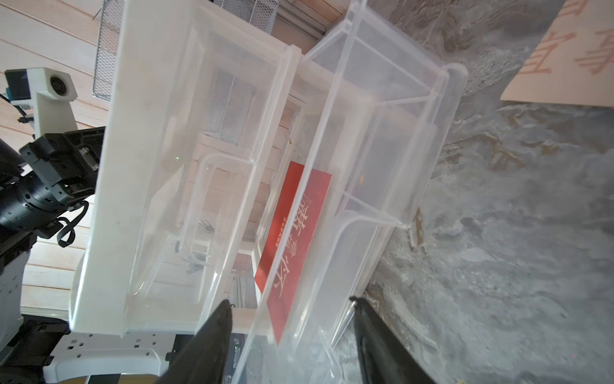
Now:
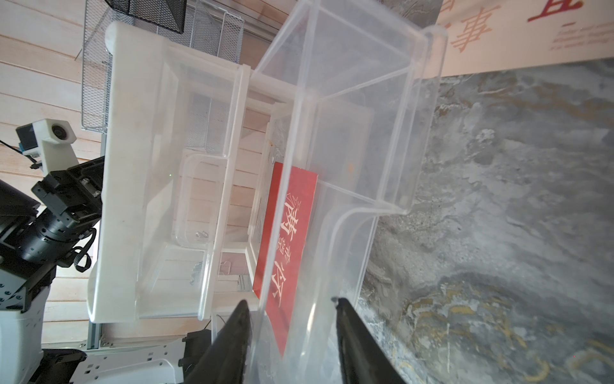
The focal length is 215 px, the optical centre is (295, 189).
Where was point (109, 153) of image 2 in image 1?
[109, 133]
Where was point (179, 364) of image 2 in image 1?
[167, 358]
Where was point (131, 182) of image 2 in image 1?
[133, 176]
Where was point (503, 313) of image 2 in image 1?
out of view
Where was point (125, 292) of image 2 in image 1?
[112, 303]
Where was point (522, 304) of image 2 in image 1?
out of view
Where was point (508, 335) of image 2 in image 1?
out of view
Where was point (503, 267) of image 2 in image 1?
out of view
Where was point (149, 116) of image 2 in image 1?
[165, 97]
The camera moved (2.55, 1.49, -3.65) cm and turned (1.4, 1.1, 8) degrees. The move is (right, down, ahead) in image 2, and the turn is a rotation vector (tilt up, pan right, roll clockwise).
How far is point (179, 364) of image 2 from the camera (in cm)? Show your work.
Same point in image 1: (167, 358)
Lens distortion: small, but non-square pixels can throw off triangulation
Depth by eye ≈ 41.8 cm
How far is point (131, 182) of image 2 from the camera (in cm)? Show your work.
Same point in image 1: (133, 176)
Lens distortion: small
With the camera's turn undone = (133, 176) rotated by (-1.4, -1.1, -8) degrees = (127, 204)
Disparity in y = 204 − 182 = 22 px
Pixels from centre = 204 − 189 = 15 px
Depth = (focal length × move down − pixels from centre × move ahead) / disparity = (215 × 1.49 − 15 × (-3.65)) / 22 = (320.35 − (-54.75)) / 22 = 375.1 / 22 = 17.1 cm
